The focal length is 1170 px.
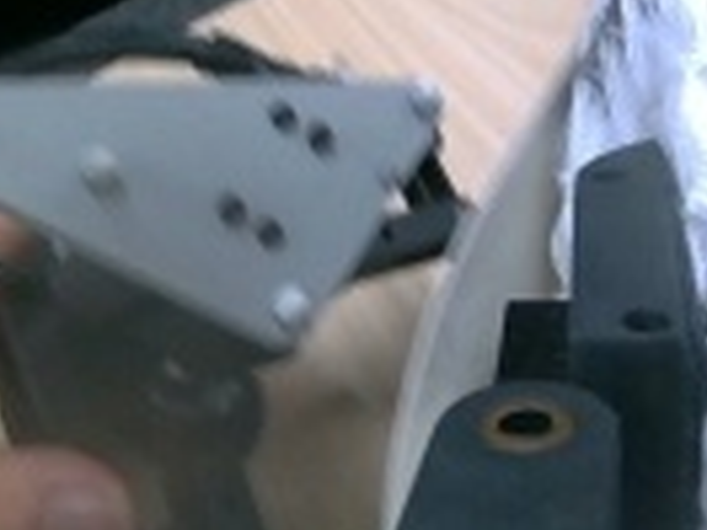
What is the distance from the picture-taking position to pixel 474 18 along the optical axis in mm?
408

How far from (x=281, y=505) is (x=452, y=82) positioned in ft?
0.506

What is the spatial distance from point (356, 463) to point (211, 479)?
78mm

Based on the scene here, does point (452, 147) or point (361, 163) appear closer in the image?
point (361, 163)

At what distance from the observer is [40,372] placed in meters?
0.228

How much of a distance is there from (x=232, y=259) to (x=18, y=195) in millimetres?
35

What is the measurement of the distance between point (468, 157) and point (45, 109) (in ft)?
0.637

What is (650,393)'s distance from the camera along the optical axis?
0.076m

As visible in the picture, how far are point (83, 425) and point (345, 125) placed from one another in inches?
2.85

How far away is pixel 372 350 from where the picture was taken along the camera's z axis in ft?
1.084

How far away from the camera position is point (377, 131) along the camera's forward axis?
219mm

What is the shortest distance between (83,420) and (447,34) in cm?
22.2

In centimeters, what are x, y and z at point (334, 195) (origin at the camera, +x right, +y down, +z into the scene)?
(-0.3, -1.3, 21.3)

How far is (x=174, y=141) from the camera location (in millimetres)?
199

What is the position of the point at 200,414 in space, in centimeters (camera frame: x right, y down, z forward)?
(-2.8, 2.8, 23.7)

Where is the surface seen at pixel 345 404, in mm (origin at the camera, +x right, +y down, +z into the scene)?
(-1, 37, 322)

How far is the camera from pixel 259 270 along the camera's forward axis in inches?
8.06

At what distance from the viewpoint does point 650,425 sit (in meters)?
0.076

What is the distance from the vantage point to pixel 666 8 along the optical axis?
0.348 ft
